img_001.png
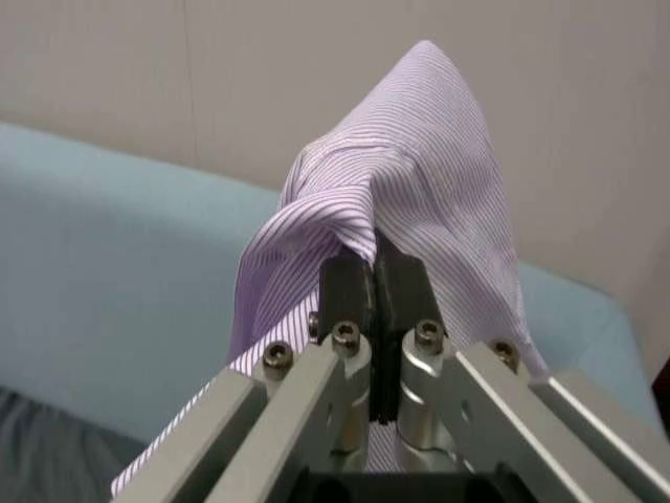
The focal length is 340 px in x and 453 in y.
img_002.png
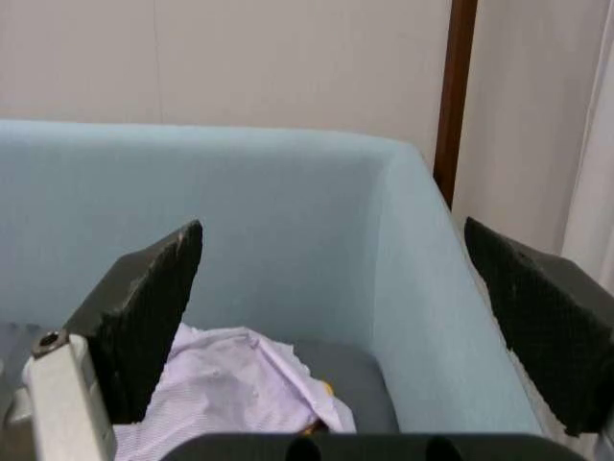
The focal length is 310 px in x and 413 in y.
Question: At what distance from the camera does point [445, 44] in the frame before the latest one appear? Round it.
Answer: 0.39 meters.

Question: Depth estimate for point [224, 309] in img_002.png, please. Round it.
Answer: Roughly 0.68 meters from the viewpoint.

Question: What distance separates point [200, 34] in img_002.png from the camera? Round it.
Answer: It's 0.74 meters away.

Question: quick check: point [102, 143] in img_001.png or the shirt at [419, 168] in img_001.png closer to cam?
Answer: Closer: the shirt at [419, 168] in img_001.png

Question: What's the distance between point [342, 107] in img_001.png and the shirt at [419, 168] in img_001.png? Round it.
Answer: Roughly 0.33 meters in a straight line.

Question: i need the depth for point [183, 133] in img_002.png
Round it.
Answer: Roughly 0.64 meters from the viewpoint.

